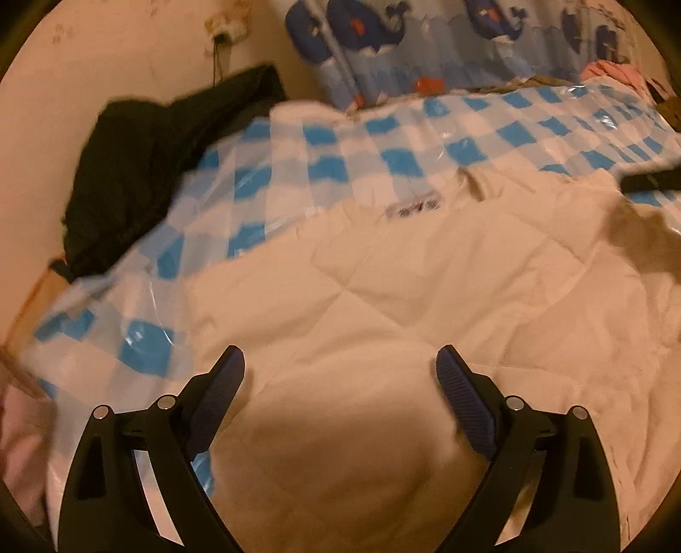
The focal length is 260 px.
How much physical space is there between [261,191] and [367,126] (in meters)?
0.244

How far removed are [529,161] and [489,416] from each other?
15.63 inches

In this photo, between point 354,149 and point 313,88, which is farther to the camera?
point 313,88

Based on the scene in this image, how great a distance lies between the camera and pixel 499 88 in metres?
0.512

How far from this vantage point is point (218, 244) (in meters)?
0.297

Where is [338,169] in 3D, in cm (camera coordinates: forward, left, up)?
(36.3, 0.0, 16.0)

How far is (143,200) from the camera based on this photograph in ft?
1.146

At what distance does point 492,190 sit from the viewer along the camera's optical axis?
0.831 ft

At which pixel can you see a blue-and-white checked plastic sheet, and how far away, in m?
(332, 141), 0.410 m

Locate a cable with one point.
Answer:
(215, 62)

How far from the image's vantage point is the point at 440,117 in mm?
378

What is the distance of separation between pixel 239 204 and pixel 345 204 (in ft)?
0.478

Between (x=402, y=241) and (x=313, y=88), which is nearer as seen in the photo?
(x=402, y=241)

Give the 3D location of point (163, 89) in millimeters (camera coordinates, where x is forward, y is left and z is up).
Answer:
(558, 583, 633)

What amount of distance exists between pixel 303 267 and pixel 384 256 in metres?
0.070

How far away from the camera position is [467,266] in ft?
0.635

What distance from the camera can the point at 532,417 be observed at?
6.4 centimetres

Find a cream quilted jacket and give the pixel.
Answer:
(383, 306)

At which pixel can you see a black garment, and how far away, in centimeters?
(149, 169), 35.8 centimeters

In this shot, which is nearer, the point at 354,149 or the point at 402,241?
the point at 402,241

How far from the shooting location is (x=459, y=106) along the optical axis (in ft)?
1.249
